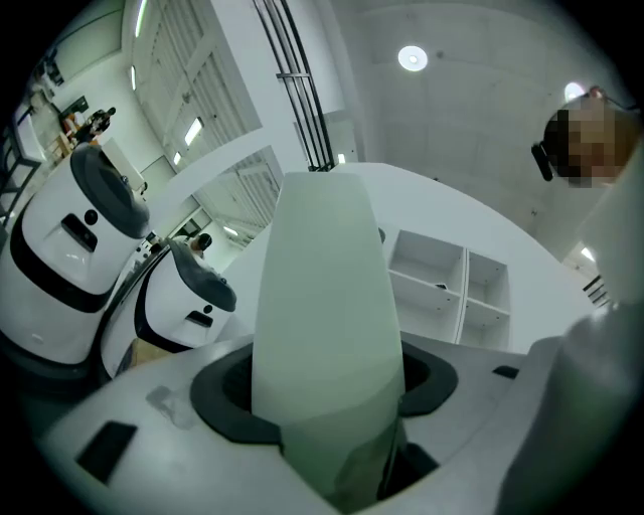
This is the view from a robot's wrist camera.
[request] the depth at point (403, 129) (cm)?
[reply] Depth: 288.8 centimeters.
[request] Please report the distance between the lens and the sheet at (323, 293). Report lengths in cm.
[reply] I'd say 8.5 centimeters.
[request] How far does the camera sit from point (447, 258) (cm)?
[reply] It's roughly 75.6 centimeters from the lens.
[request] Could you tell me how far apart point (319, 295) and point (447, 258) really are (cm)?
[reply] Around 99.4 centimeters, point to point.
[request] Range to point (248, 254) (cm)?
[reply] That's 140.2 centimeters.
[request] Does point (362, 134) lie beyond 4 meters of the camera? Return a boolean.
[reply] false
